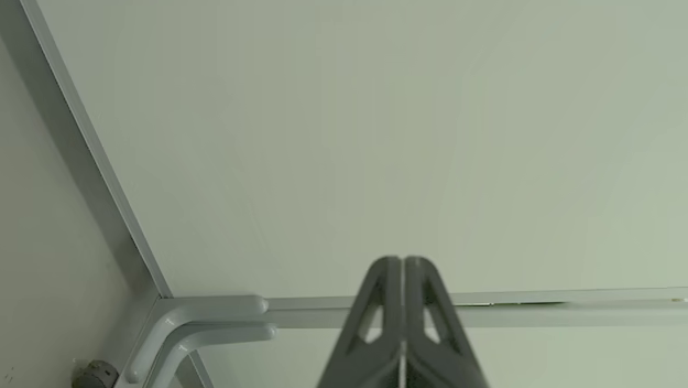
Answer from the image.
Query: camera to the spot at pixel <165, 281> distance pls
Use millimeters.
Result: Its depth is about 876 mm.
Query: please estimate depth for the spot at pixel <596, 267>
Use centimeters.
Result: The camera is 77.1 cm from the spot at pixel <596, 267>.
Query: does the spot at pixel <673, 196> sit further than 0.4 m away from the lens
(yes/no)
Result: Yes.
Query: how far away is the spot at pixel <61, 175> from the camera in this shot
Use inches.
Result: Maybe 30.2 in.
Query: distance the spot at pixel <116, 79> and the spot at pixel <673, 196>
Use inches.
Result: Roughly 28.3 in in a straight line.
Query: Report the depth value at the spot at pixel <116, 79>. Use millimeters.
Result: Looks like 681 mm.
